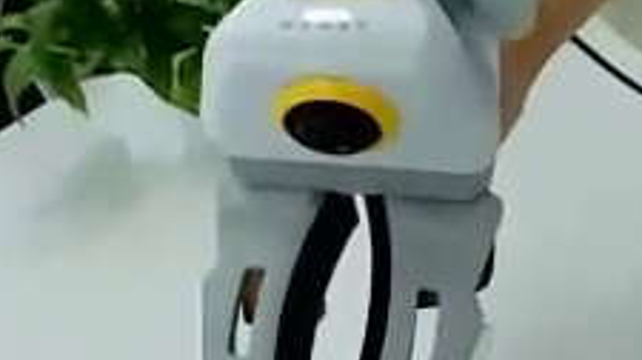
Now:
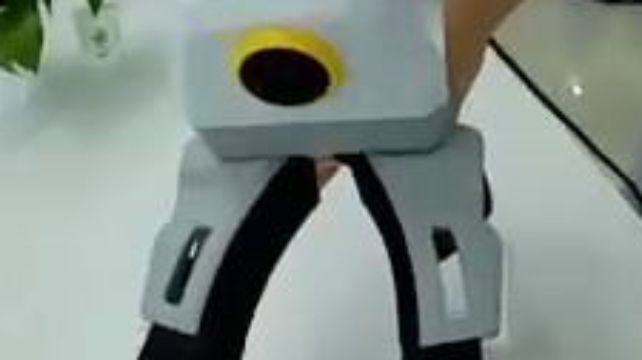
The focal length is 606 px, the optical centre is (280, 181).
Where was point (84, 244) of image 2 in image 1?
hidden
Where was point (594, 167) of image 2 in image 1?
out of view
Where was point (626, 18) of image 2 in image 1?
out of view
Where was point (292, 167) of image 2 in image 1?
moved
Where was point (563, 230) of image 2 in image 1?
out of view
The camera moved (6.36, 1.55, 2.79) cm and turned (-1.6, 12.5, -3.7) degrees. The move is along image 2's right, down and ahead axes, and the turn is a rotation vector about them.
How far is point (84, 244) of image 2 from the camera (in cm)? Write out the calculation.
In image 1: hidden, so can't triangulate
Depth by eye: about 39.3 cm
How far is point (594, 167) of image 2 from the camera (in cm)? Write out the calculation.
In image 1: out of view, so can't triangulate
Depth by eye: about 43.2 cm
